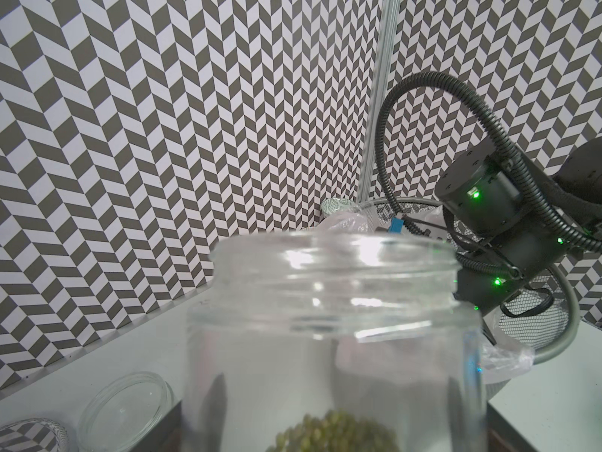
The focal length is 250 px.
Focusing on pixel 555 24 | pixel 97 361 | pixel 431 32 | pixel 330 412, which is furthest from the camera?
pixel 431 32

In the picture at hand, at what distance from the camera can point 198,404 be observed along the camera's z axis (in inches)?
2.64

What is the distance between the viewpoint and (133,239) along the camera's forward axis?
43.3 centimetres

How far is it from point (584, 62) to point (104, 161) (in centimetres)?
82.7

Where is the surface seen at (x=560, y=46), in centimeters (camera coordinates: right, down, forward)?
(49.5, -32.2, 46.3)

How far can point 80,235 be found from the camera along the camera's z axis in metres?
0.385

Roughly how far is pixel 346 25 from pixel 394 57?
7.52 inches

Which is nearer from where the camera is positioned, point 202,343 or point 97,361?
point 202,343

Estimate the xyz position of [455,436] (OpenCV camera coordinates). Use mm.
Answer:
(39, 50, 58)

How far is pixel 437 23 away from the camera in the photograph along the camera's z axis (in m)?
0.586

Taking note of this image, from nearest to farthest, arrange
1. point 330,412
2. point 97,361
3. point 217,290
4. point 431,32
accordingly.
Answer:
point 330,412 < point 217,290 < point 97,361 < point 431,32

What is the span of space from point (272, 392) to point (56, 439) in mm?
460

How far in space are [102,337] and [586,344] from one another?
89.6cm

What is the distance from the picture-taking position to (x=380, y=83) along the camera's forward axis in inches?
27.06

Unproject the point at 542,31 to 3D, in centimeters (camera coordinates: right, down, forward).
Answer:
(46.7, -35.4, 47.4)

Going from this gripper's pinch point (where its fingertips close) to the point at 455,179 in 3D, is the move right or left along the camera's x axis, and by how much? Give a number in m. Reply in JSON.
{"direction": "right", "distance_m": 0.125}

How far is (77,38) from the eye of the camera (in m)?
0.320

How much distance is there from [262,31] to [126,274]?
1.467ft

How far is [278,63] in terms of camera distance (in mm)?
488

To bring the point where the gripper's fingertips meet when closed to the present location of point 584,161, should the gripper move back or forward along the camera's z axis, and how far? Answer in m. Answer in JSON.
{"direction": "forward", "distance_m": 0.091}

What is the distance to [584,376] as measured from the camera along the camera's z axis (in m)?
0.388

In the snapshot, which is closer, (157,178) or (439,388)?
(439,388)

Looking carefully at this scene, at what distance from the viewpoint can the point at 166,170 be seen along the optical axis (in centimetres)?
42.8

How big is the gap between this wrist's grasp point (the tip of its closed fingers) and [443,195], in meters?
0.182

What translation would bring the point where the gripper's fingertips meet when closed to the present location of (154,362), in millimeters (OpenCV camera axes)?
(-239, 151, 319)

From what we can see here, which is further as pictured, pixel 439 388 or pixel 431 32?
pixel 431 32

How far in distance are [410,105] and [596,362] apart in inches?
25.82
